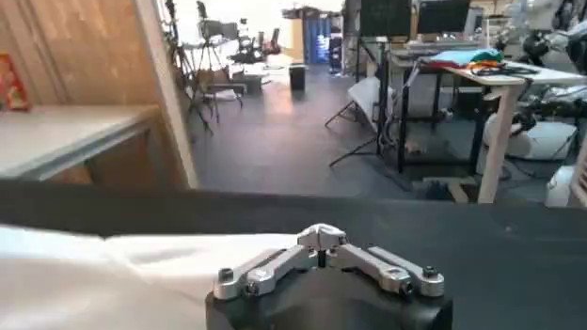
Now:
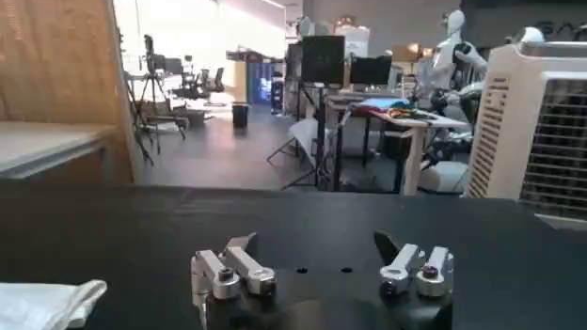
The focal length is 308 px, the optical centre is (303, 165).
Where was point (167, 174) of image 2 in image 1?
[227, 144]
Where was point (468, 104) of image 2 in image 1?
[577, 48]
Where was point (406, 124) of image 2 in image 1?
[495, 83]
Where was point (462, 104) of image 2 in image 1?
[570, 49]
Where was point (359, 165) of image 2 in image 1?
[428, 128]
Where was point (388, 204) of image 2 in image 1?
[488, 225]
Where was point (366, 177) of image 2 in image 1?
[436, 142]
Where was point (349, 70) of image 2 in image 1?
[417, 17]
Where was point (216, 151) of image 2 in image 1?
[274, 118]
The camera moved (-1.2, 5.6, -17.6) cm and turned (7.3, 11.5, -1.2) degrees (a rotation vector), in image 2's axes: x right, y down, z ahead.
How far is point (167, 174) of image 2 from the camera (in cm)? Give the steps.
Same point in image 1: (227, 144)
Lens distortion: small
Corrected for the turn = (227, 144) rotated by (-7.3, -11.5, 1.2) degrees = (157, 181)
Disparity in x = 157 − 167 = -10 px
Pixels from centre = 157 − 303 = -146 px
Depth = (focal length × move right − pixels from centre × move ahead) / disparity = (308 × (-1.2) − (-146) × (-17.6)) / (-10) = (-369.6 − 2569.6) / (-10) = -2939.2 / (-10) = 293.9 cm
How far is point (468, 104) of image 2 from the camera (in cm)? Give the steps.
Same point in image 1: (577, 48)
Lens distortion: small
Corrected for the turn = (577, 48) rotated by (-7.3, -11.5, 1.2) degrees = (477, 108)
Disparity in x = 477 − 468 = 9 px, too small to triangulate
Estimated depth ≈ 256.6 cm
